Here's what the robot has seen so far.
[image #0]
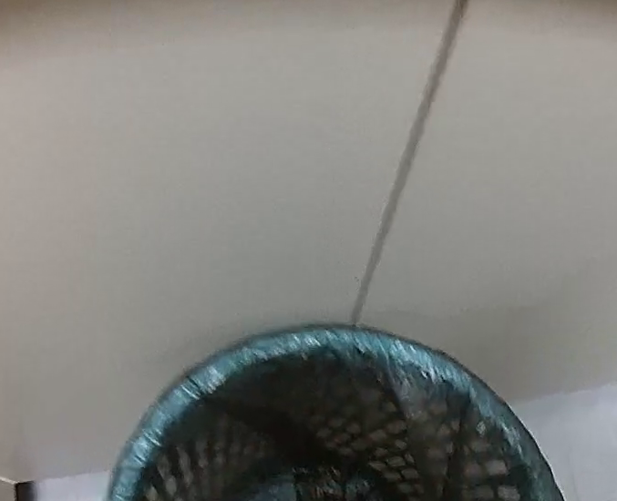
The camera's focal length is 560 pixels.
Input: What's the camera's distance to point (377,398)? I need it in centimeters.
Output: 37.2 centimetres.
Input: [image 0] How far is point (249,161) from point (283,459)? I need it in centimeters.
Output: 35.0 centimetres.
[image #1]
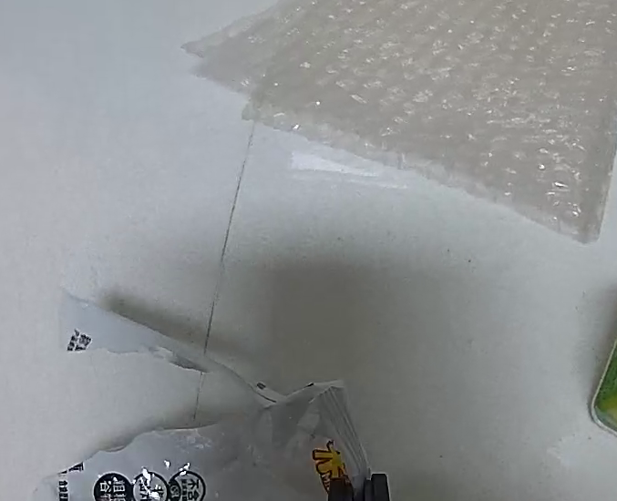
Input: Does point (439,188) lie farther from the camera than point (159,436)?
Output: Yes.
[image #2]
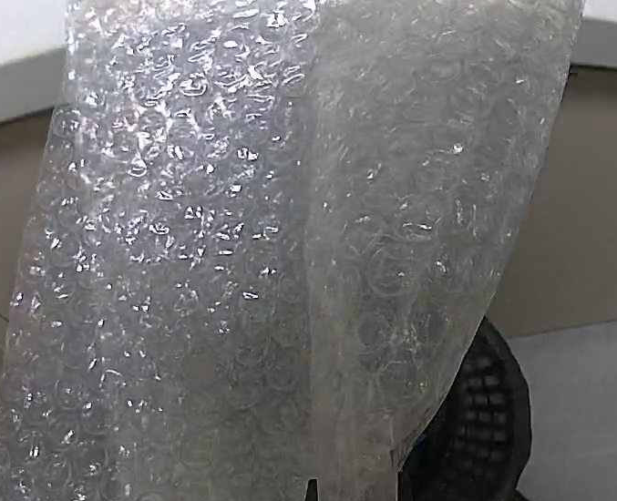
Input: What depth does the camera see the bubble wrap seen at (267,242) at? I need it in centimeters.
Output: 15.4 centimetres.
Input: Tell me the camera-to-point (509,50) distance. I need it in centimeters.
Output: 14.4 centimetres.
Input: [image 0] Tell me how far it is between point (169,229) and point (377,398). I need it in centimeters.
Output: 20.0 centimetres.
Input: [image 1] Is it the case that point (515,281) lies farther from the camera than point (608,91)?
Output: No.
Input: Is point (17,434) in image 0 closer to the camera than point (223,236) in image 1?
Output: No.
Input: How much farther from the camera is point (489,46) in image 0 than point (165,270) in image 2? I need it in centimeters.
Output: 2.8 centimetres.
